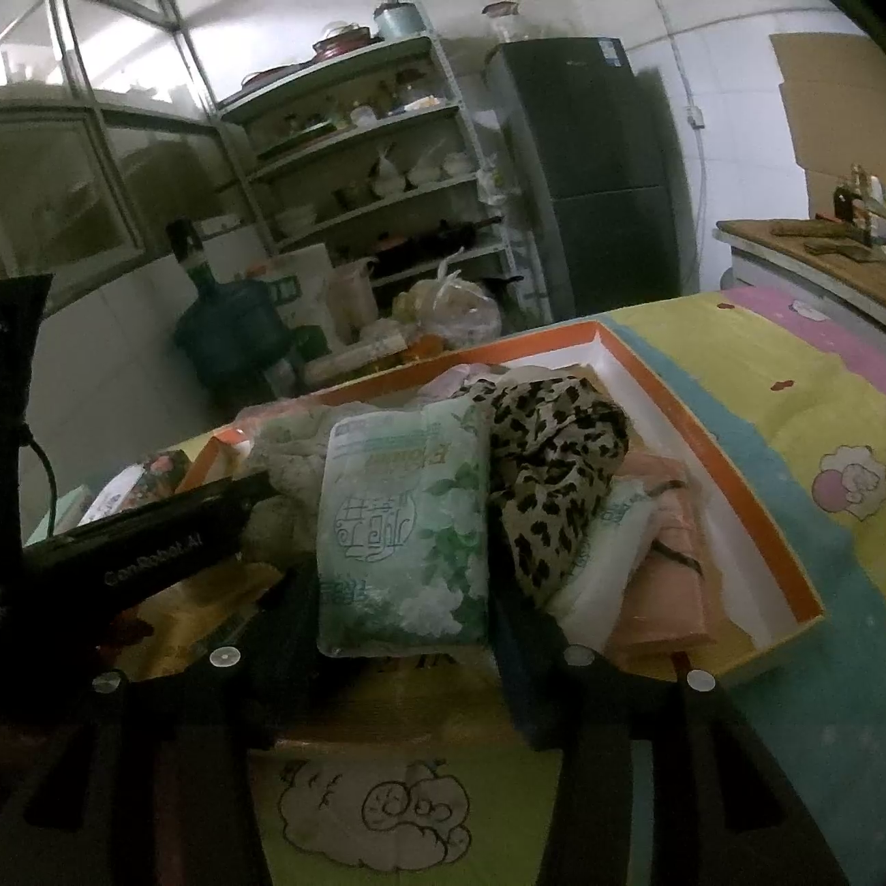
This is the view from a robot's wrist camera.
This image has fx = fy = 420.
Relative to the camera, the tissue pack sits at a depth of 11.1 cm.
The range from the camera to the leopard cloth is 12.3 cm.
A straight line from the leopard cloth located at (559, 463) to the tissue pack located at (409, 525) would be 5.0 cm long.
